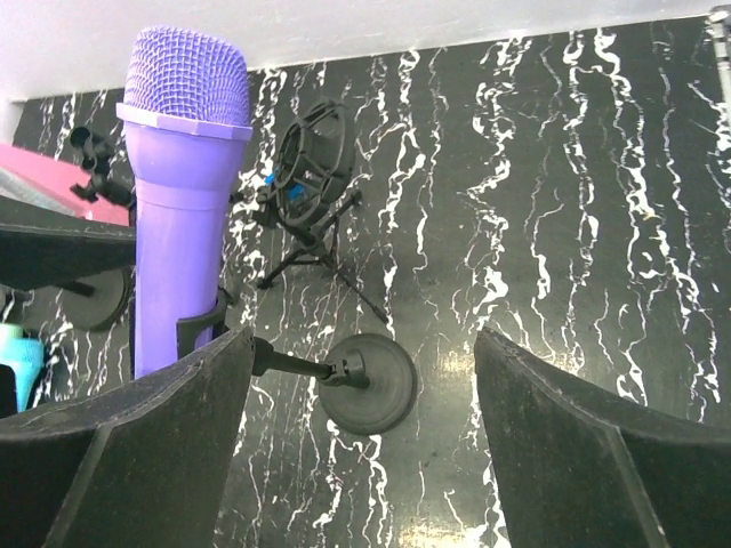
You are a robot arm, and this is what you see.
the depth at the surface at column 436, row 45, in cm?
63.9 cm
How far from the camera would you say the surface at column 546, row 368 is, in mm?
105 mm
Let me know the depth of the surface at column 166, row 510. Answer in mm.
86 mm
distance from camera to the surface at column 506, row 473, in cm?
11.4 cm
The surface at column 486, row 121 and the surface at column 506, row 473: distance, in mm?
549 mm
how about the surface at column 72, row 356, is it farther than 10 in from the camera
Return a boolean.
true
